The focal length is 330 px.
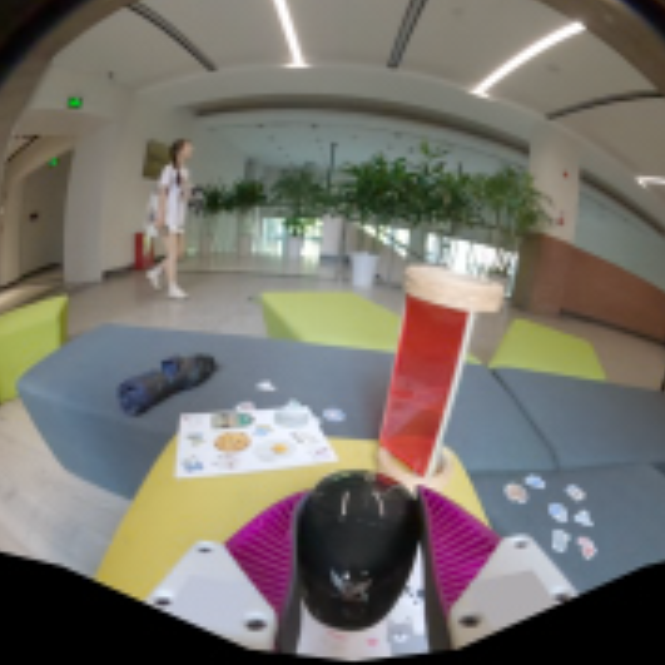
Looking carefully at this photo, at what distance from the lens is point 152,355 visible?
30.06 inches

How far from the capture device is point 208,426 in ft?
1.462

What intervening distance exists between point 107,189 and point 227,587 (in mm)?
5017

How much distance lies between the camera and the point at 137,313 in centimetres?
241.7

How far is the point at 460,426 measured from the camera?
1.945 ft

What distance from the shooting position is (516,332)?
131.0 centimetres

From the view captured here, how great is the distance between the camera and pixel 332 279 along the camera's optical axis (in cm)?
429.6

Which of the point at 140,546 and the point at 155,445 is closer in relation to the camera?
the point at 140,546

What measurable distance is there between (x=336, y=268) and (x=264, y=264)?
1.113 metres

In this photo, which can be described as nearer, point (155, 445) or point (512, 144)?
point (155, 445)

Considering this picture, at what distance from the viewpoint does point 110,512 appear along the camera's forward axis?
492 mm

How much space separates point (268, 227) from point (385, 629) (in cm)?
624.6

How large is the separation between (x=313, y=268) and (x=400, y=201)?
74.64 inches

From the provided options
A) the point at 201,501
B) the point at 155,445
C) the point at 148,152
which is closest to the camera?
the point at 201,501

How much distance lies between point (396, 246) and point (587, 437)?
186.08 inches

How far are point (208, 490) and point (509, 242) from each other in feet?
16.946

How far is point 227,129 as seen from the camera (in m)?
6.086

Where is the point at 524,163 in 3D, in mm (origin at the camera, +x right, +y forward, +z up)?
(3824, 5237, 3620)

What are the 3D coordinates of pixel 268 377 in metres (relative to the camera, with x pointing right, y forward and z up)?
(-0.139, 0.701, -0.096)

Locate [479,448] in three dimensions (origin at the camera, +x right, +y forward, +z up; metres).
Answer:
(0.264, 0.526, -0.207)

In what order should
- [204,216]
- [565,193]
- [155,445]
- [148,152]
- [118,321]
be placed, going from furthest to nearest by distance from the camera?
1. [204,216]
2. [148,152]
3. [565,193]
4. [118,321]
5. [155,445]

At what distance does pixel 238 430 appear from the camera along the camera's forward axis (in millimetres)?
445
